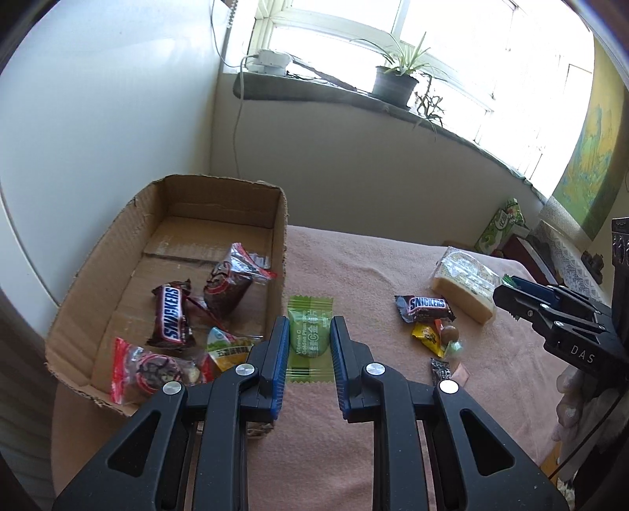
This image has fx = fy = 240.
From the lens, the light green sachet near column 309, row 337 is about 0.110 m away.
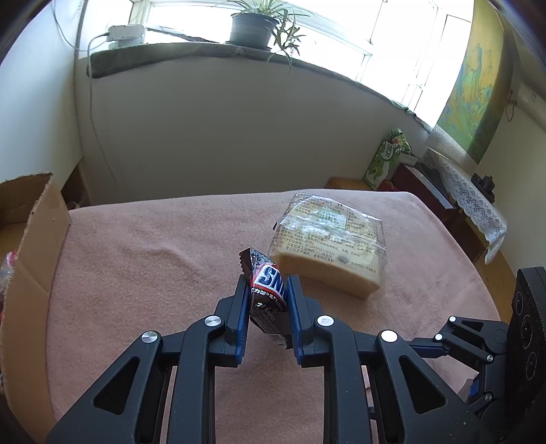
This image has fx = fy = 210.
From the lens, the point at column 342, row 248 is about 0.173 m away.
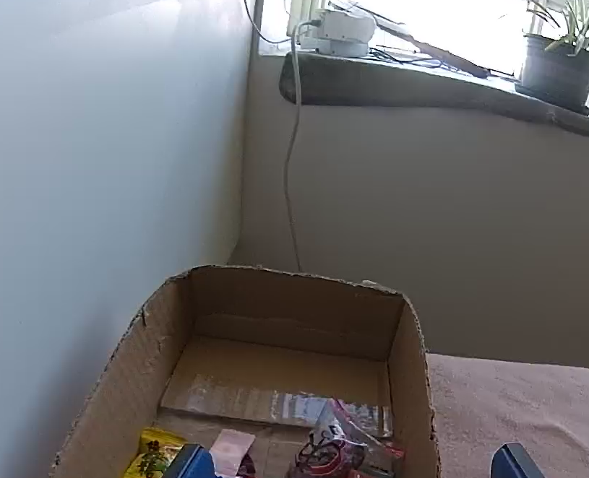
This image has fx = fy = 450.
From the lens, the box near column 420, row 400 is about 0.220 m away.
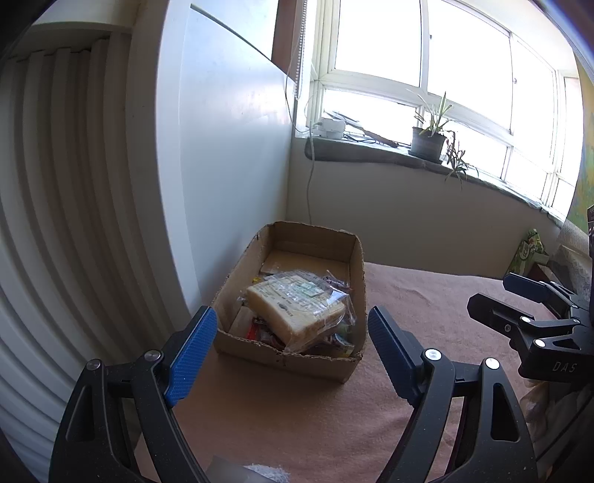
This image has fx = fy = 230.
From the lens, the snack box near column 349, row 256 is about 0.410 m away.
